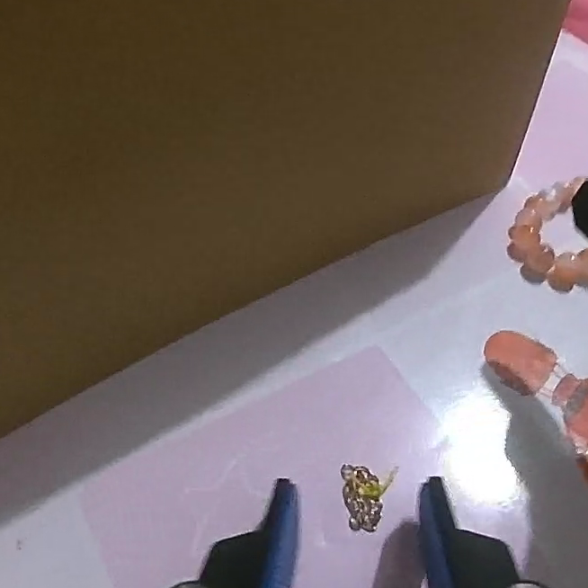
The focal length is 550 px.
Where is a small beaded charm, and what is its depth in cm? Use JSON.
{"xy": [365, 494], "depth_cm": 13.2}
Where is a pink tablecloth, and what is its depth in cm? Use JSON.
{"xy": [141, 470], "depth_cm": 12.9}
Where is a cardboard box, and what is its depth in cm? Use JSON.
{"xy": [66, 173], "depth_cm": 8.5}
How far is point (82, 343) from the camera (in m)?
0.122
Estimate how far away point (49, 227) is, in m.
0.091
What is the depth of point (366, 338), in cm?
15.8
